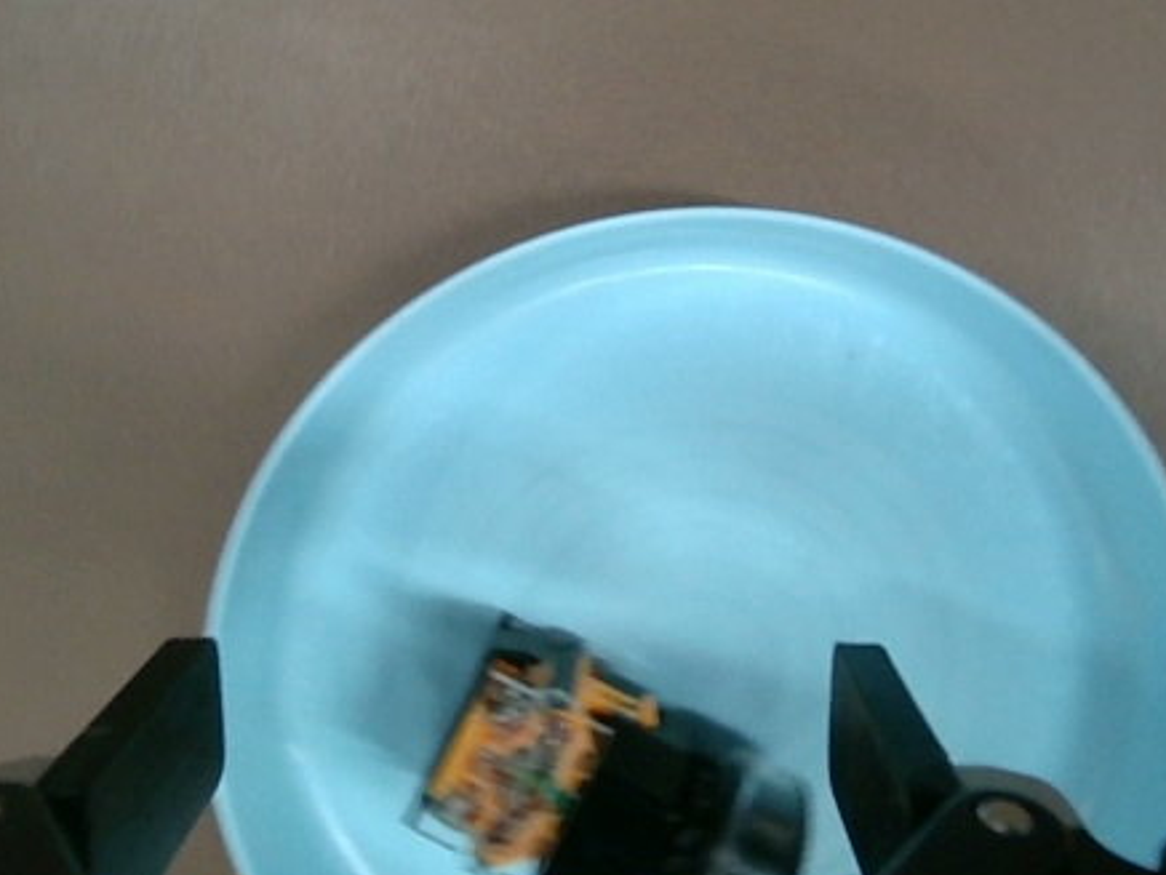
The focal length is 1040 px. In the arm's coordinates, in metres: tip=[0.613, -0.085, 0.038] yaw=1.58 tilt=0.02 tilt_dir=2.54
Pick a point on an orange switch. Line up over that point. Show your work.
Orange switch: at (596, 798)
Spot straight below the gripper: (535, 611)
Error right in the image ≈ 0.011 m
Error up in the image ≈ -0.025 m
Image right, in the arm's axes = (cos(yaw), sin(yaw)) = (cos(1.58), sin(1.58)) = (-0.009, 1.000)
Image up, in the arm's axes = (-sin(yaw), cos(yaw)) = (-1.000, -0.009)
Move = error right × image right + error up × image up = 0.011 × (-0.009, 1.000) + (-0.025) × (-1.000, -0.009) = (0.025, 0.011) m
New position = tip + move = (0.613, -0.085) + (0.025, 0.011) = (0.638, -0.074) m
Distance to move = √(0.025² + 0.011²) = 0.027 m
Lined up to begin with (within 0.02 m)? 0.027 ≥ 0.02, so no
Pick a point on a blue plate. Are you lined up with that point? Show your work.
Blue plate: at (983, 457)
Spot straight below the gripper: (535, 611)
Error right in the image ≈ 0.086 m
Error up in the image ≈ 0.030 m
Image right, in the arm's axes = (cos(yaw), sin(yaw)) = (cos(1.58), sin(1.58)) = (-0.009, 1.000)
Image up, in the arm's axes = (-sin(yaw), cos(yaw)) = (-1.000, -0.009)
Move = error right × image right + error up × image up = 0.086 × (-0.009, 1.000) + 0.030 × (-1.000, -0.009) = (-0.031, 0.086) m
New position = tip + move = (0.613, -0.085) + (-0.031, 0.086) = (0.582, 0.001) m
Distance to move = √((-0.031)² + 0.086²) = 0.091 m
Lined up (within 0.02 m)? 0.091 ≥ 0.02, so no
